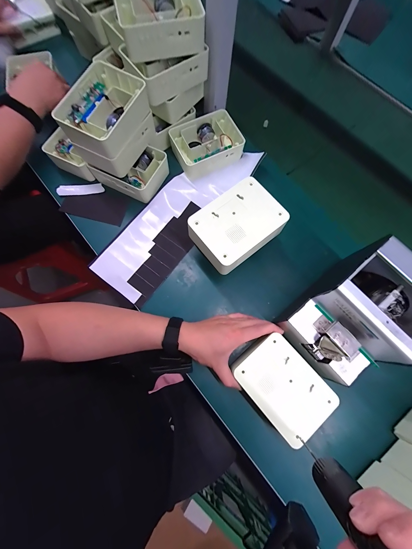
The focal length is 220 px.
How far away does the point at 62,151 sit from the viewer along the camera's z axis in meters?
0.468

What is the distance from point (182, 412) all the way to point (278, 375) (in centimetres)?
27.5

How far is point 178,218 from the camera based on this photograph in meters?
0.465

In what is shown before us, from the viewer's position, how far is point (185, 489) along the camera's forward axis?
17.61 inches

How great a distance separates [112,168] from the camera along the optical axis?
1.368ft

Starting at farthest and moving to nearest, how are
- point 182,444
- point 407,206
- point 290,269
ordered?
point 407,206 → point 182,444 → point 290,269

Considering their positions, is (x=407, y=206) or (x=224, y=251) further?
(x=407, y=206)

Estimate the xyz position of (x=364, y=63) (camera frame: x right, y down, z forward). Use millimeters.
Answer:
(455, -605, 620)

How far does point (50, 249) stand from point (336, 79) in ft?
3.241

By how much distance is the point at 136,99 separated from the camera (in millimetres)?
372

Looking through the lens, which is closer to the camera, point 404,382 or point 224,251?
point 224,251

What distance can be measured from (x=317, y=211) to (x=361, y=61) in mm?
457

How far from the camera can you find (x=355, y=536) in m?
0.164

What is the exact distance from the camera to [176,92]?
1.390 ft

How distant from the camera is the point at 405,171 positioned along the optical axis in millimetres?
534

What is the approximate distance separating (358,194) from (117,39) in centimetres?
64.1

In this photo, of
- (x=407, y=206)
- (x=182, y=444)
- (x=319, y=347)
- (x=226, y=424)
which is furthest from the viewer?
(x=407, y=206)

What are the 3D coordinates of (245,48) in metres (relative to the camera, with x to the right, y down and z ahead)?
(0.077, -0.443, 0.424)

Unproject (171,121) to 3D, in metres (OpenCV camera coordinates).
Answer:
(-0.075, -0.335, 0.475)

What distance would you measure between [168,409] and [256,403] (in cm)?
25.4

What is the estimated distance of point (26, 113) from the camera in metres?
0.438

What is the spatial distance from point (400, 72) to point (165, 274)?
0.876 m
